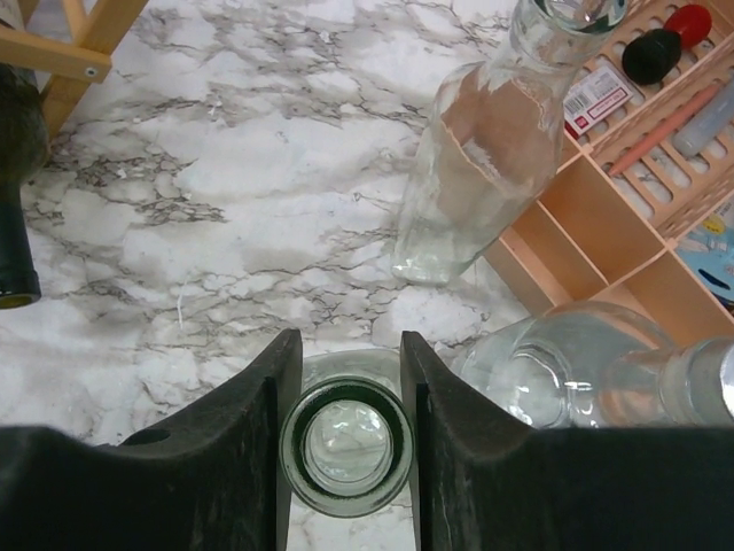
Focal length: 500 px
Compare point (727, 412) with point (641, 388): which one is closer to the camera?
Point (727, 412)

Check the photo: how much farther is point (312, 61) than point (516, 404)?
19.7 centimeters

distance camera point (367, 251)
38.7 centimeters

Please tell me the depth of point (82, 302) as seen from the camera.
36.5 centimeters

Compute the norm of the vector from point (367, 251) to point (312, 61).
17.6 centimeters

How far does point (82, 302) sit from point (294, 177)?
18.3 centimeters

In this picture, how far from the camera is point (294, 177)?
39.9 centimeters

